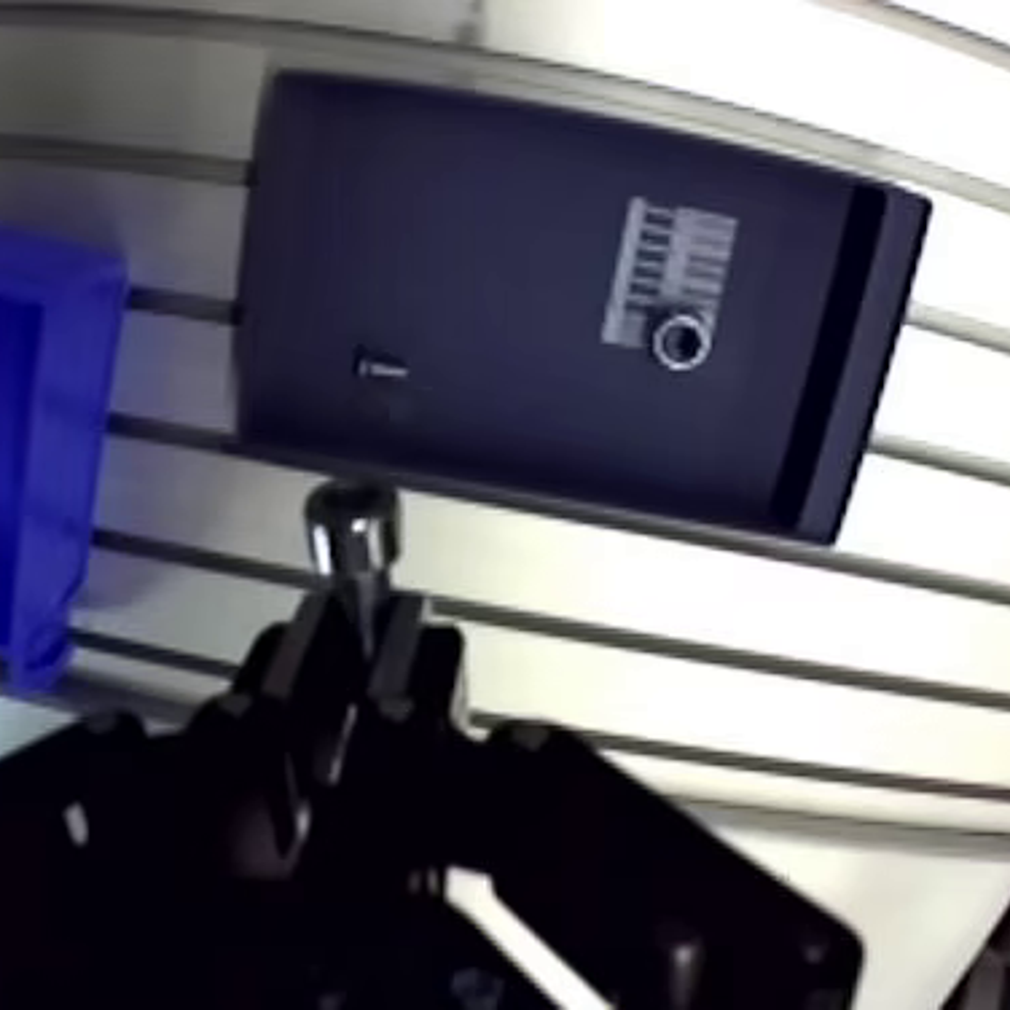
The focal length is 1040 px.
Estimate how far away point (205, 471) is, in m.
0.37
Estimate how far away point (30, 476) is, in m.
0.29
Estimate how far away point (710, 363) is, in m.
0.35
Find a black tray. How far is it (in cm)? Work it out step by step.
Location: (490, 232)
Edge pixels: (540, 493), (601, 119)
Size in the image = sqrt((601 - 540)**2 + (493 - 119)**2) = 379 px
Actual size ~ 13.0 cm
Distance = focal length * actual size / size in the image = 1040 * 13.0 / 379 = 35.7 cm
